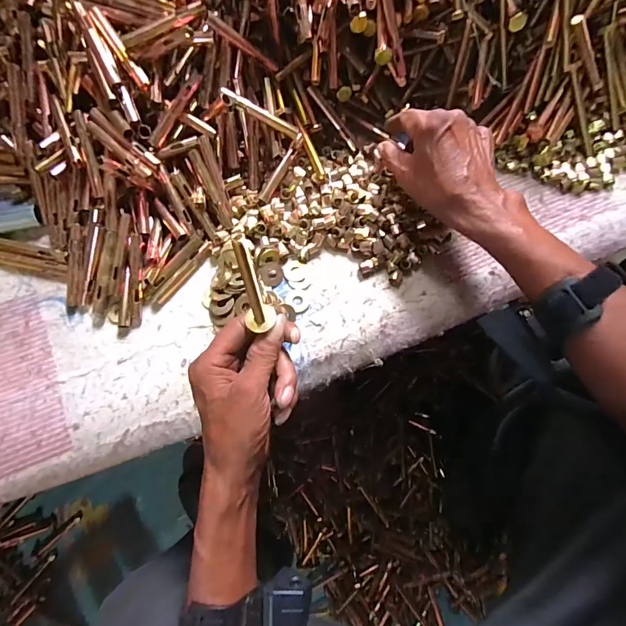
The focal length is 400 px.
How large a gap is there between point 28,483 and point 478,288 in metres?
0.48

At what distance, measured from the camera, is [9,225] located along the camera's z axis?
430 millimetres

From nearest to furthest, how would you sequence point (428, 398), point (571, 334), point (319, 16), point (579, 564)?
point (571, 334)
point (579, 564)
point (319, 16)
point (428, 398)

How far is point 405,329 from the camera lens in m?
0.40

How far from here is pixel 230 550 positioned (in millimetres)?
290

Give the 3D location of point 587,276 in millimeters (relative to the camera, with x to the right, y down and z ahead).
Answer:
(208, -28, 299)

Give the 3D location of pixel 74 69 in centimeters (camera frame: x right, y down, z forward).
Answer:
(-24.3, -24.8, 40.3)

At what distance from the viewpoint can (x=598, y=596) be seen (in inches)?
12.69

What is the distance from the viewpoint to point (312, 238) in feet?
1.39

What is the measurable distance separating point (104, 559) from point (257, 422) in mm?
746

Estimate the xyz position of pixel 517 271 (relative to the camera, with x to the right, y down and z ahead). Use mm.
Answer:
(172, -35, 332)

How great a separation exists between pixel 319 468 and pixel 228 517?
464mm

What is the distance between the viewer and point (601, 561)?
0.33m

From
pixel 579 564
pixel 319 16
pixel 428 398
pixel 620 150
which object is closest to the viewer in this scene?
pixel 579 564

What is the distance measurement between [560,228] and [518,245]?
0.458 ft

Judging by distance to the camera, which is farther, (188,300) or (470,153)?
(188,300)

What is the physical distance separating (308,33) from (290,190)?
15.0 centimetres

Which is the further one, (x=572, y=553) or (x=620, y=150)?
(x=620, y=150)

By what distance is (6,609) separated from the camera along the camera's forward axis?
0.74 m

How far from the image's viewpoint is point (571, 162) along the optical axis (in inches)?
17.44

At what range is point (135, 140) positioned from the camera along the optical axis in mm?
386

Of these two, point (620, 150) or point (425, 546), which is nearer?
point (620, 150)

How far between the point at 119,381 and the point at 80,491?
1.973 feet
